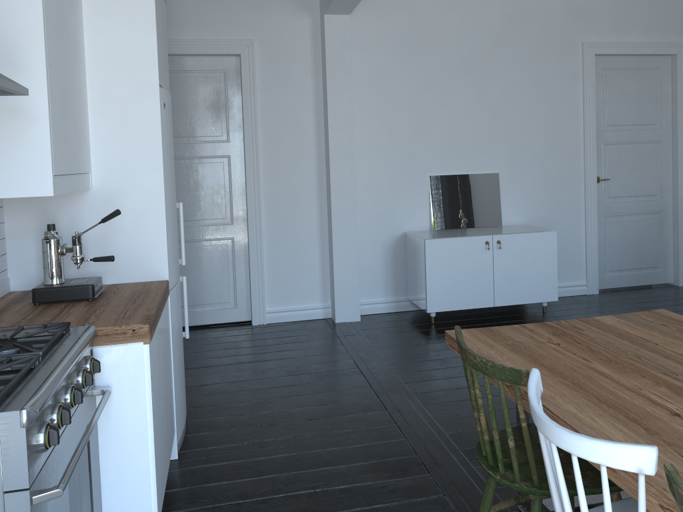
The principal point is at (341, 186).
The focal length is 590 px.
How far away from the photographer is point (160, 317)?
7.82ft

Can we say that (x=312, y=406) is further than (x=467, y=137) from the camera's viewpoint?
No

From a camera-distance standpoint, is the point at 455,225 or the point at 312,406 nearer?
the point at 312,406

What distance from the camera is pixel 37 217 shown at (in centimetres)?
268

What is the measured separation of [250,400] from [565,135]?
3.91 meters

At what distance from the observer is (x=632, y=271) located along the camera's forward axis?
5.97 meters

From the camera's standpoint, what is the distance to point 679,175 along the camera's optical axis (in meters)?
5.94

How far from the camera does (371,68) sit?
5279 millimetres

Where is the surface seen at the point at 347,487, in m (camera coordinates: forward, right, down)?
(2.55, 0.02, 1.31)

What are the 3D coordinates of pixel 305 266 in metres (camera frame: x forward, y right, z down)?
(5.23, -0.32, 0.72)

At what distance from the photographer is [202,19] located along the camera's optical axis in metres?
4.97

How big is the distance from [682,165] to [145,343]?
573 centimetres

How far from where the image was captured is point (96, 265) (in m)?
2.74

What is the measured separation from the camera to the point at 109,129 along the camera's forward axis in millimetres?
2727

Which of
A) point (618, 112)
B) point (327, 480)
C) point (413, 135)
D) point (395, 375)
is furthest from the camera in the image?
point (618, 112)

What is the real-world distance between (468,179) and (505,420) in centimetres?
390

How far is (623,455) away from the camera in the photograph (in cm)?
118

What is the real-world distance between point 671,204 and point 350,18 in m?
3.79

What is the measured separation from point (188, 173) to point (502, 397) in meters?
3.85

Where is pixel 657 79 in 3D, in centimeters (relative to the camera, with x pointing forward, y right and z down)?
(594, 320, -108)

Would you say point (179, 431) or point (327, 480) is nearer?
point (327, 480)

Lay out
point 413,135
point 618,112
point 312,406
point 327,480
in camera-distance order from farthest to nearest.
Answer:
point 618,112 > point 413,135 > point 312,406 > point 327,480

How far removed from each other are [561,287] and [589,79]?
204cm
